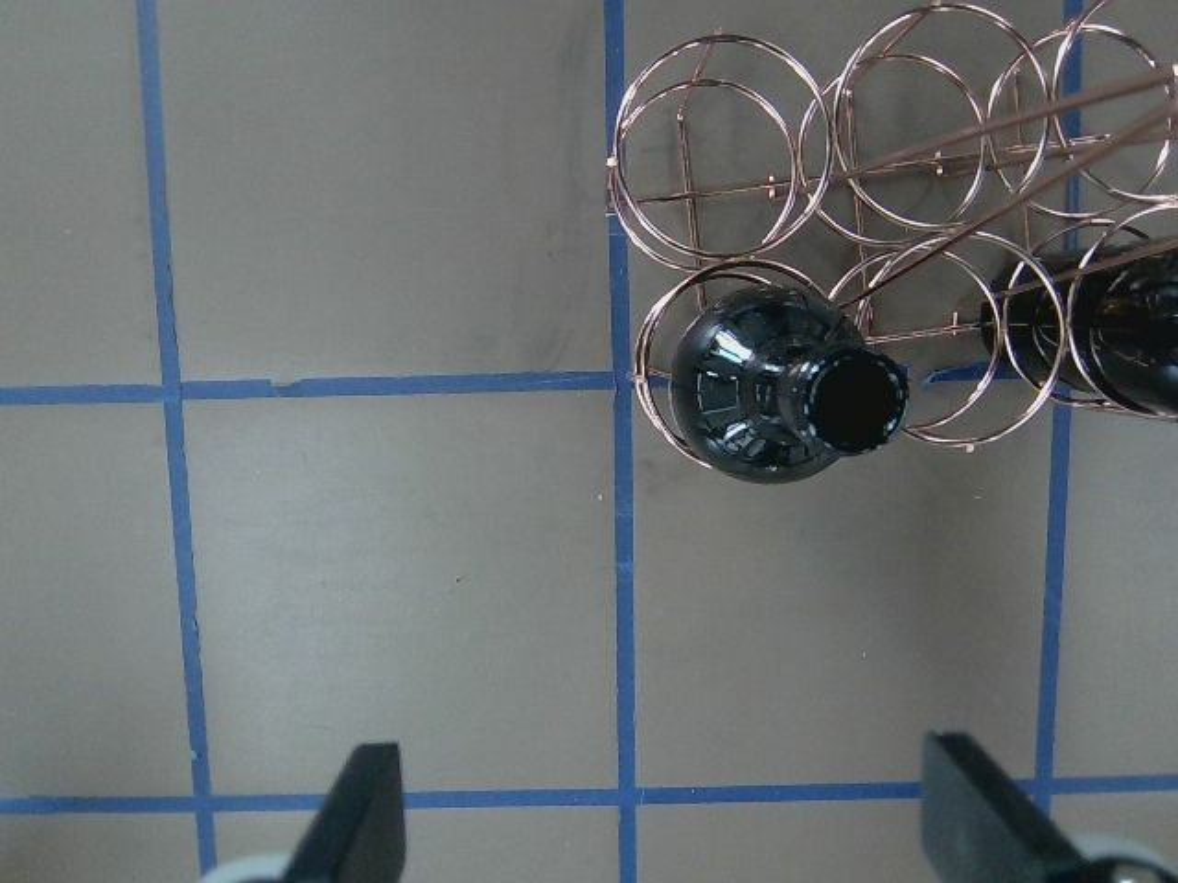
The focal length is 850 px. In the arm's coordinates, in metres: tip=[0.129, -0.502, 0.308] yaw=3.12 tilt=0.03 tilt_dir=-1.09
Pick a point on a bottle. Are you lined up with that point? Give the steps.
Bottle: pixel (779, 387)
Going straight down, the gripper lands at: (626, 511)
Offset right in the picture: about 0.040 m
Offset up in the picture: about 0.068 m
Picture right, in the arm's axes = (cos(yaw), sin(yaw)) = (cos(3.12), sin(3.12)) = (-1.000, 0.022)
Picture up, in the arm's axes = (-sin(yaw), cos(yaw)) = (-0.022, -1.000)
Move = offset right * picture right + offset up * picture up = 0.040 * (-1.000, 0.022) + 0.068 * (-0.022, -1.000) = (-0.041, -0.067) m
Goal = tip + move = (0.129, -0.502) + (-0.041, -0.067) = (0.088, -0.569) m
Length of the move = sqrt((-0.041)^2 + (-0.067)^2) = 0.079 m
Lined up (within 0.02 m)? 0.079 >= 0.02, so no
